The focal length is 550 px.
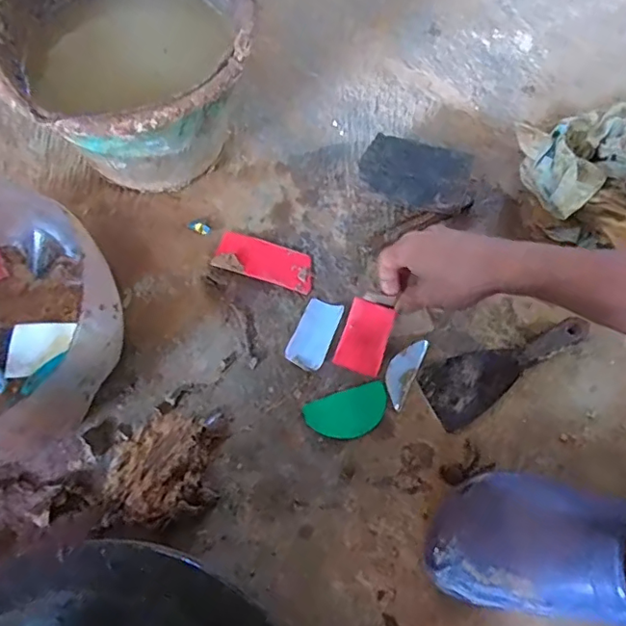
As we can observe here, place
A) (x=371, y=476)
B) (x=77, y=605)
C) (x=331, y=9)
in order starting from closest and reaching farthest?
(x=77, y=605), (x=371, y=476), (x=331, y=9)

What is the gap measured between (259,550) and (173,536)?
7.6 centimetres

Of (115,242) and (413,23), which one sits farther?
(413,23)

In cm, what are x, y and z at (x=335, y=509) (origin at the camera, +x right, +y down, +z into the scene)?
(2.1, 17.9, 50.0)

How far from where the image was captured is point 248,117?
2.228 ft

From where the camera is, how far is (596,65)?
0.737 m

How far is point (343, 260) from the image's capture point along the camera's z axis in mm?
604

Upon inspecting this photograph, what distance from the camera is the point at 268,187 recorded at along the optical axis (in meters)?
0.637

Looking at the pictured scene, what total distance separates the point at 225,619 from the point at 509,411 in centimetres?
32.2

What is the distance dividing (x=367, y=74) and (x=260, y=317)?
1.244 ft

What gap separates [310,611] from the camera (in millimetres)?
462

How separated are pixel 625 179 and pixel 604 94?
0.613 ft

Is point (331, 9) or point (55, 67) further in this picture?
point (331, 9)

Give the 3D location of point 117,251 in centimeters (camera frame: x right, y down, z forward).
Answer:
(-21.2, -6.7, 59.4)

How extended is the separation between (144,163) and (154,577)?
1.260 feet

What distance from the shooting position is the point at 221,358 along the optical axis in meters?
0.550

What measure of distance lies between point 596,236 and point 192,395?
0.449 m

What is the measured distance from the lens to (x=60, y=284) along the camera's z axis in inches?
21.75

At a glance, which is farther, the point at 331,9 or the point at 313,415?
the point at 331,9

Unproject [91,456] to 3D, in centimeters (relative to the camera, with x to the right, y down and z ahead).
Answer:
(-20.4, 13.1, 50.8)

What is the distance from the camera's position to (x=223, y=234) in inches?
23.90

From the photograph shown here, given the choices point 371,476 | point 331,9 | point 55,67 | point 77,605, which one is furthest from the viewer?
point 331,9

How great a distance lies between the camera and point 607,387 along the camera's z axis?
1.821 ft
